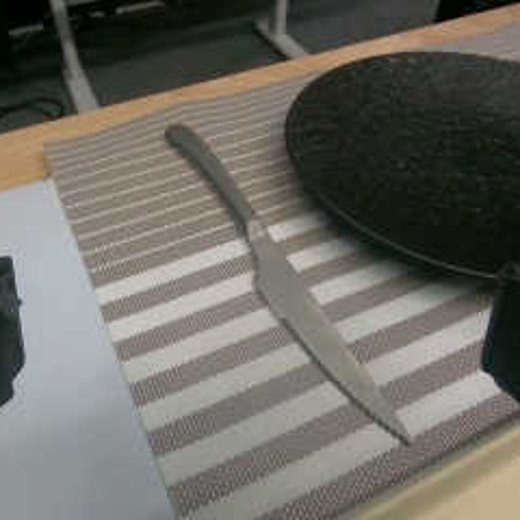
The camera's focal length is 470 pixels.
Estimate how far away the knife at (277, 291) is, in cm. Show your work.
Real span ~ 2.2 cm
Edge pixels: (264, 302), (299, 276)
Span in the image = sqrt((299 - 264)**2 + (302 - 276)**2) = 44 px
Depth = focal length * real span / span in the image = 470 * 2.2 / 44 = 23.5 cm
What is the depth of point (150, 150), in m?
0.308
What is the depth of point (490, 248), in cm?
22.8
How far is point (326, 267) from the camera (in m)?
0.237
